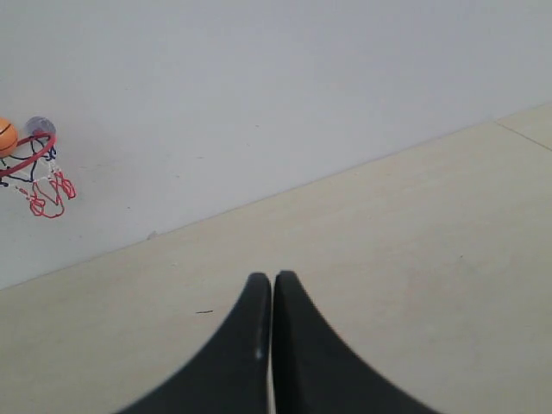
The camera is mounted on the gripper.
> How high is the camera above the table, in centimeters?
30.0 centimeters
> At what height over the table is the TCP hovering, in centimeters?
22.4 centimeters
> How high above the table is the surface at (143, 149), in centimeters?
15.3 centimeters
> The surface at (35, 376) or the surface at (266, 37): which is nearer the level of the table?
The surface at (35, 376)
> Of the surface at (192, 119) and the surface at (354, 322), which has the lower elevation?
The surface at (354, 322)
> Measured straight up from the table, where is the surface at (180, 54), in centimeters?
26.3 centimeters
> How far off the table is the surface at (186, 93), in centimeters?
21.0 centimeters
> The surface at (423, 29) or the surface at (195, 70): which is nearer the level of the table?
The surface at (423, 29)
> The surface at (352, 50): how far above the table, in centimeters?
18.5 centimeters
